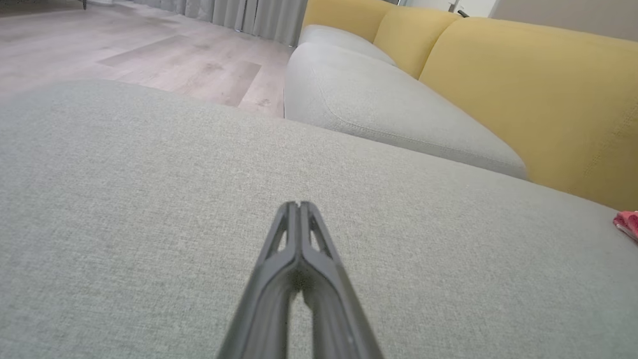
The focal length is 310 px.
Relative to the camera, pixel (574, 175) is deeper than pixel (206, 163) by 470 mm.
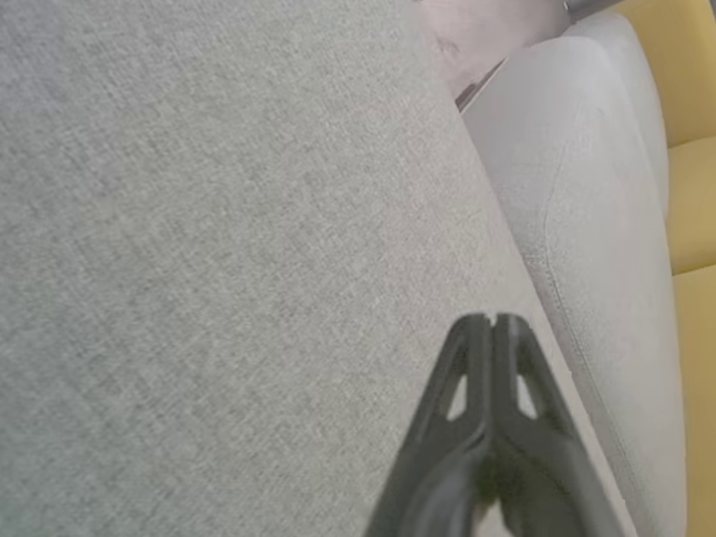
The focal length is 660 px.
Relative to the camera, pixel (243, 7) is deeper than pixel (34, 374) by 84 mm.
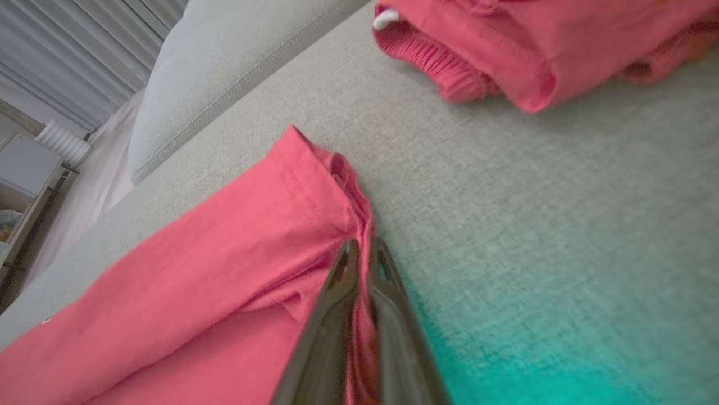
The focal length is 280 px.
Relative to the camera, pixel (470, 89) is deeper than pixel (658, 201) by 33 mm.
